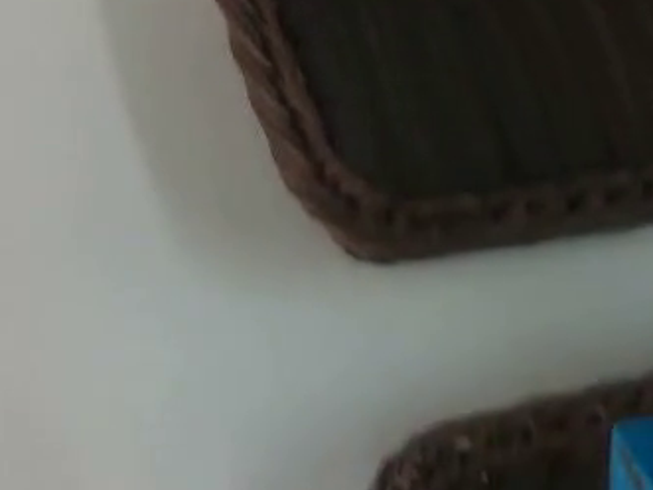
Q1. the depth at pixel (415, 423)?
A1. Depth: 39.9 cm.

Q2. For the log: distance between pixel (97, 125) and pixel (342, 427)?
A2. Approximately 13.4 cm.

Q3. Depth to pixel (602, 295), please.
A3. 44.1 cm, roughly.

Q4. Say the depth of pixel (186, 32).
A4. 45.6 cm, roughly.

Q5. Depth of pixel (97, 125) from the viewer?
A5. Roughly 42.8 cm from the viewpoint.

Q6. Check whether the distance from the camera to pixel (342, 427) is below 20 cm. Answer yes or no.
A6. No

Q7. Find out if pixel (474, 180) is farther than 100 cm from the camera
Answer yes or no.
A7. No

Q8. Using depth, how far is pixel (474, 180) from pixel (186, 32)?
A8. It comes to 11.8 cm.

